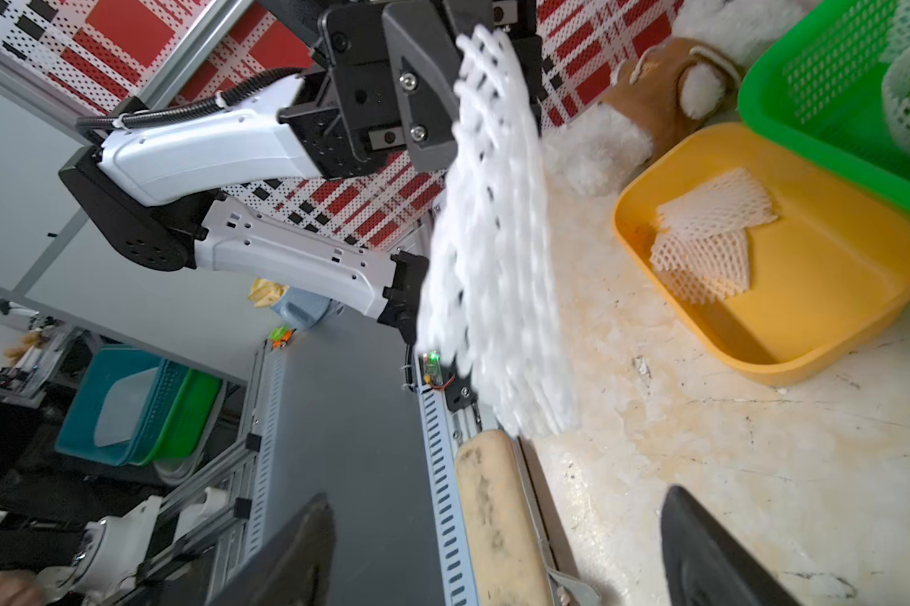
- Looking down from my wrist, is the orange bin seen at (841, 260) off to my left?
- No.
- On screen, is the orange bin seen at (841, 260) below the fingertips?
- No.
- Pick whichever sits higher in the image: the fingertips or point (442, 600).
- The fingertips.
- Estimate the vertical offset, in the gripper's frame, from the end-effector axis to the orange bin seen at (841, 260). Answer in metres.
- Down 0.059 m.
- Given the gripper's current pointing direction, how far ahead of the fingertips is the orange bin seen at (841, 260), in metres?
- About 0.277 m.
